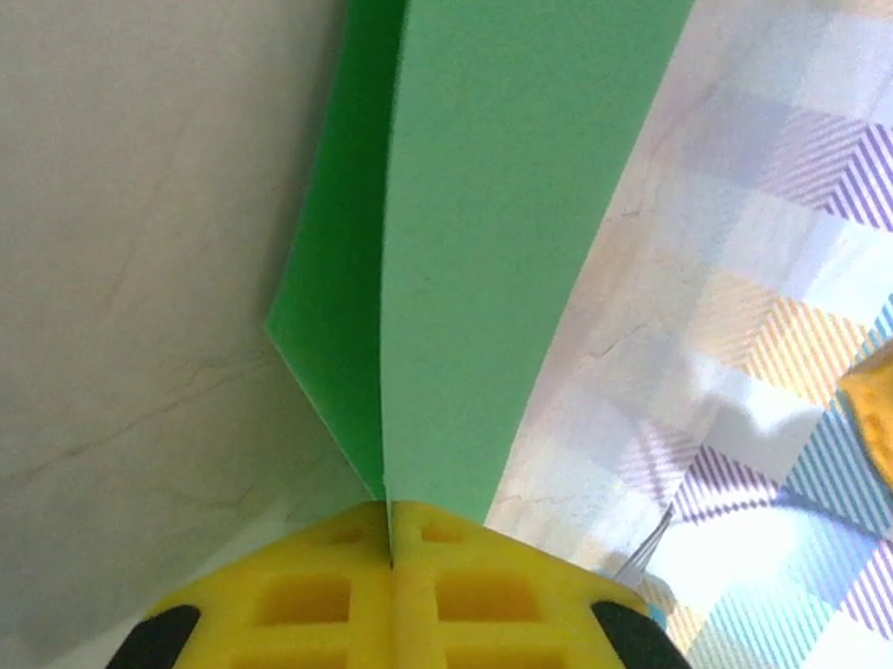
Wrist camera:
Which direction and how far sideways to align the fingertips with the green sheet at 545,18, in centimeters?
2.3cm right
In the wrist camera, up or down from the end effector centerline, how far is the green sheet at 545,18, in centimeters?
6.9cm up
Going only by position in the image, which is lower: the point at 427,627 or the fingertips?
The point at 427,627
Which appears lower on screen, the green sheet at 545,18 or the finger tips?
The finger tips
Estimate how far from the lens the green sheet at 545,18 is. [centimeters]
About 9.4cm
